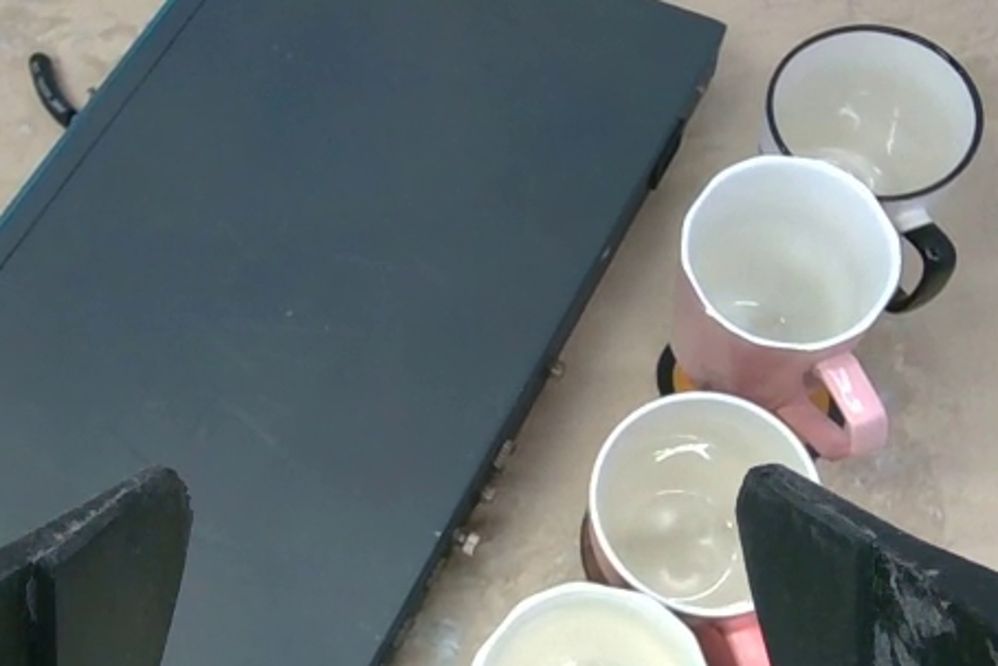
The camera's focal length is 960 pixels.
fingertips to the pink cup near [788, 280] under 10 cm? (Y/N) N
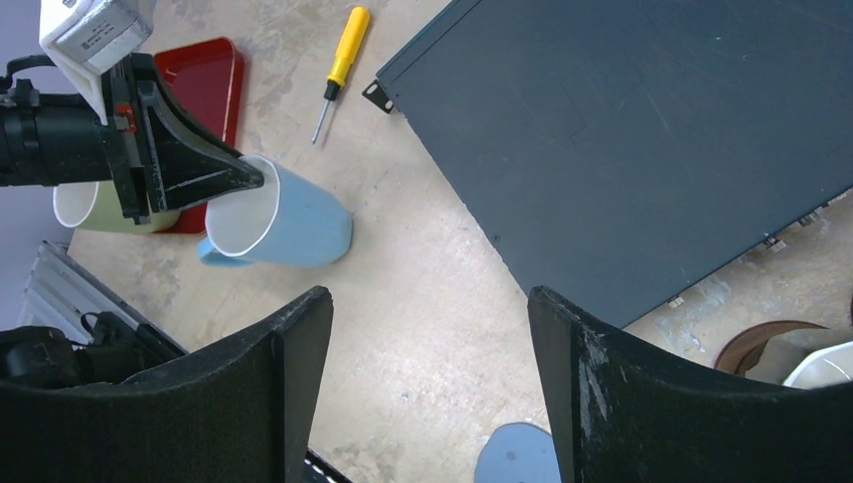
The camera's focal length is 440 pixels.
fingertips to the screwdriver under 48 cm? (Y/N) Y
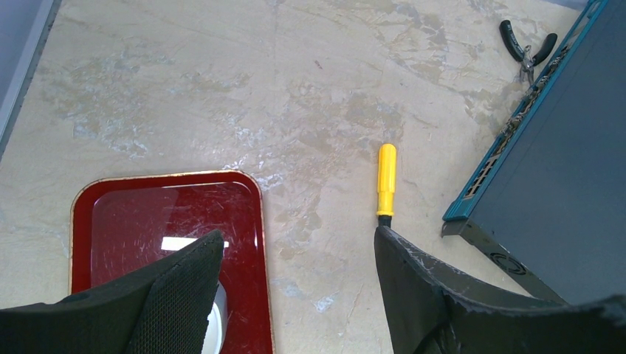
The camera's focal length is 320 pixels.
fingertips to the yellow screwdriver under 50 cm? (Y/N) Y
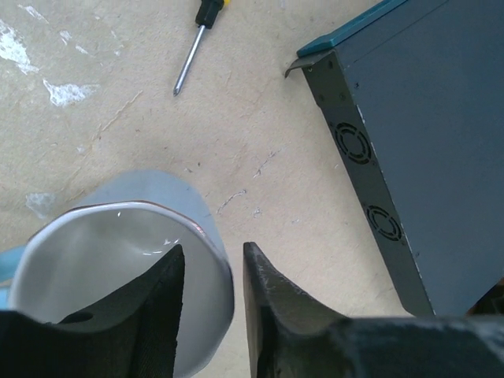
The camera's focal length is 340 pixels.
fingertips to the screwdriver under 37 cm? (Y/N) Y
